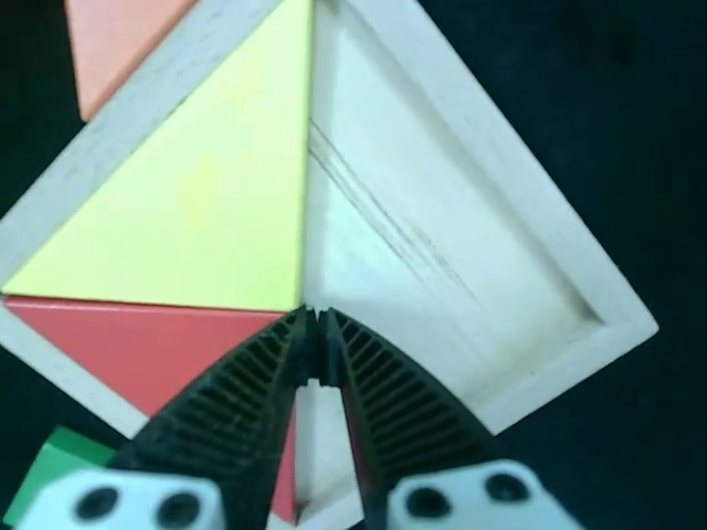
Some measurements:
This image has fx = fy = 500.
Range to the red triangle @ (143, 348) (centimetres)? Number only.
12.5
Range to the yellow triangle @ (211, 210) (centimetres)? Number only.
11.2
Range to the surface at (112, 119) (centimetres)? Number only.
10.4
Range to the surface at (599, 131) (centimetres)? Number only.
11.3
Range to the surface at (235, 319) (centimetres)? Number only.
12.2
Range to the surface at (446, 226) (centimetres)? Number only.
11.8
